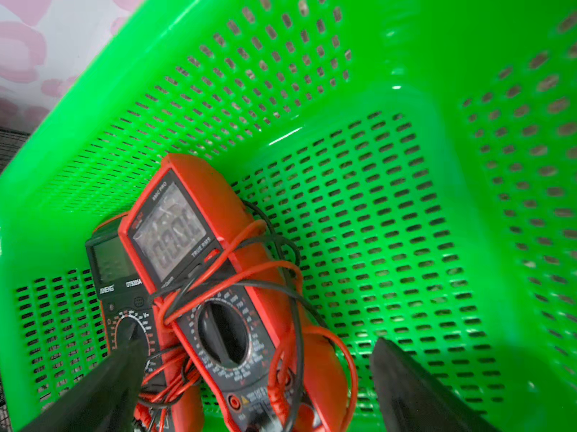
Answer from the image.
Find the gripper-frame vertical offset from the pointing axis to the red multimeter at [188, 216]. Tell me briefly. The gripper should go 0.022 meters up.
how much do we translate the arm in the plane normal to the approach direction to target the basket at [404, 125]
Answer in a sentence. The sideways and vertical offset from the gripper's axis to the basket at [404, 125] is 0.084 meters to the right and 0.070 meters up.
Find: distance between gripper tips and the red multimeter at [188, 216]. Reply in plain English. Distance from the fingertips to the red multimeter at [188, 216]: 0.083 meters.
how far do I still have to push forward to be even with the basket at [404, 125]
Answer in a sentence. In the gripper's forward direction, the gap from the tips to the basket at [404, 125] measures 0.084 meters.
